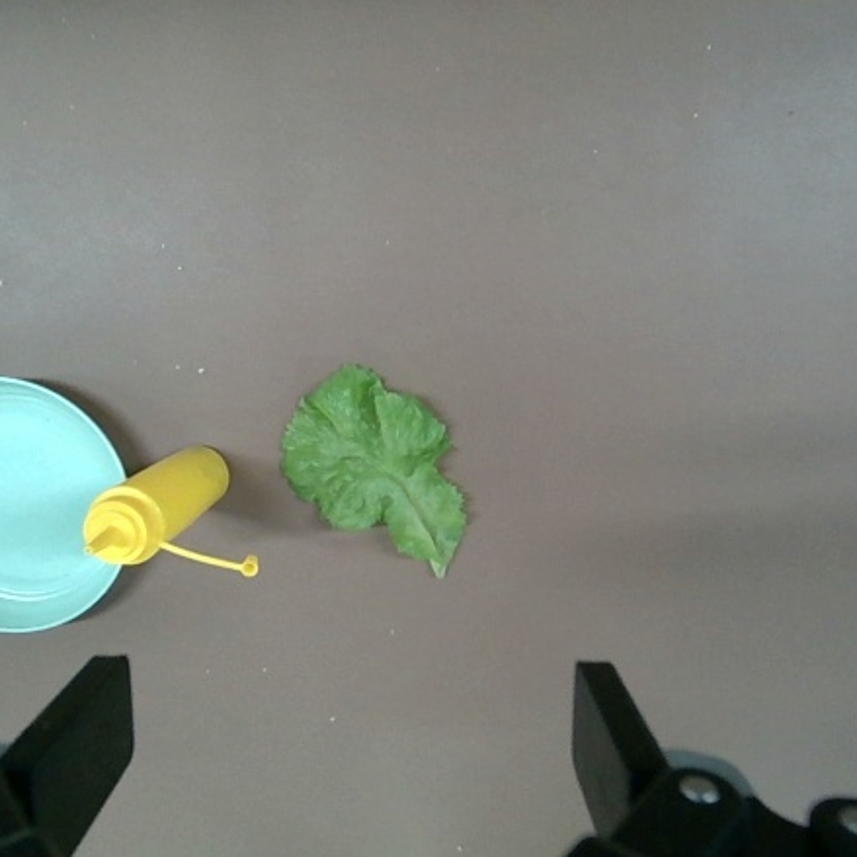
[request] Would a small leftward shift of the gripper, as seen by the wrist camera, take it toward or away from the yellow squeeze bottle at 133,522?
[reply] toward
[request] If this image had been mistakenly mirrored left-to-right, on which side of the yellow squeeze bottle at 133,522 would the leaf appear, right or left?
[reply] left
